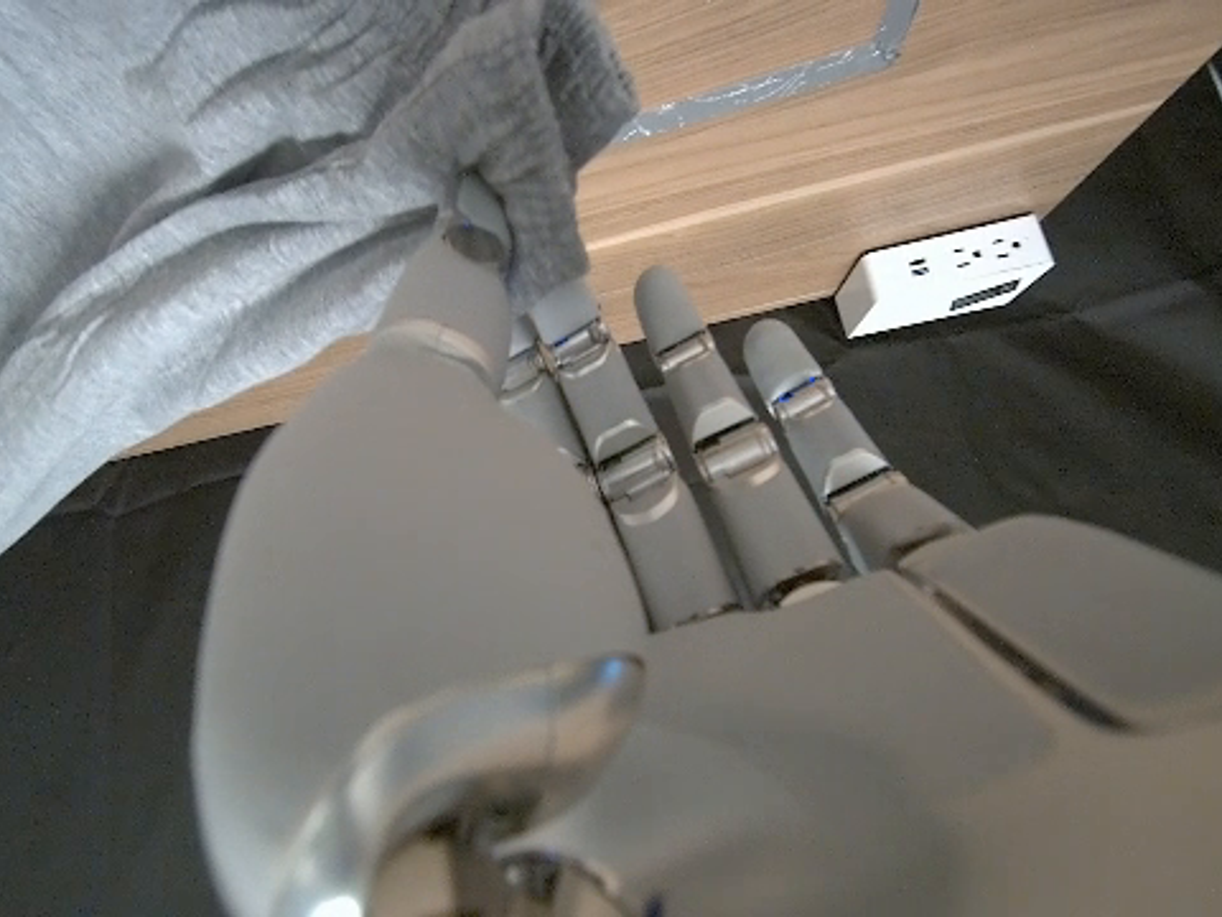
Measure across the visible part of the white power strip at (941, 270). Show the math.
Physical size: about 6.7 cm
Opposite edges: (934, 239), (951, 313)
Size in the image = sqrt((951 - 934)^2 + (313 - 239)^2) = 76 px
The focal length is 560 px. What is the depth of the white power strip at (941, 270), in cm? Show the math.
Depth = focal length * physical size / size in the image = 560 * 6.7 / 76 = 49.4 cm
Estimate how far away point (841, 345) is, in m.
0.550
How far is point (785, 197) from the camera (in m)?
0.410
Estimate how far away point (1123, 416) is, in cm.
49.1
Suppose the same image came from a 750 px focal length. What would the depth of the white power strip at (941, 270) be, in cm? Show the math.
Depth = focal length * physical size / size in the image = 750 * 6.7 / 76 = 66.1 cm
